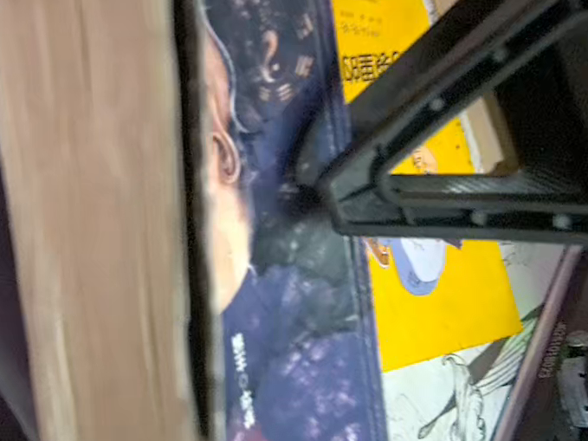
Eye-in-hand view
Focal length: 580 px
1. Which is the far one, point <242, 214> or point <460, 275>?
The more distant is point <460, 275>.
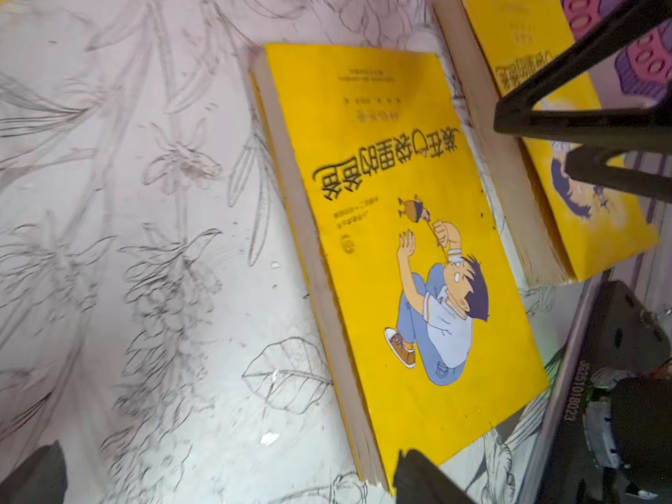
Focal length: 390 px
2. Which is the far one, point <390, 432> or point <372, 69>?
The more distant is point <372, 69>.
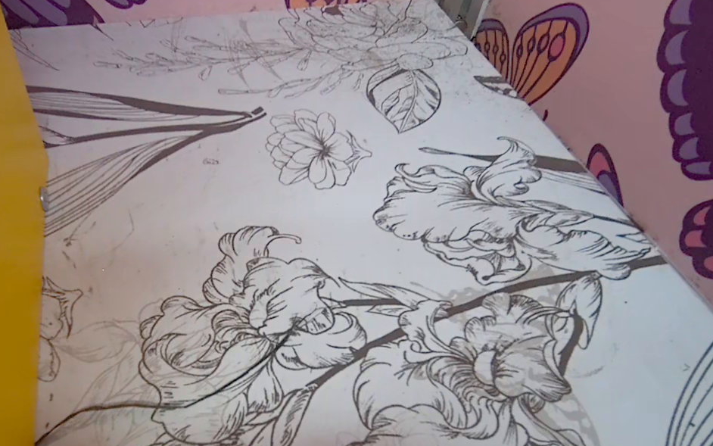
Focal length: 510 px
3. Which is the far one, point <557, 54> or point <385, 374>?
The more distant is point <557, 54>.
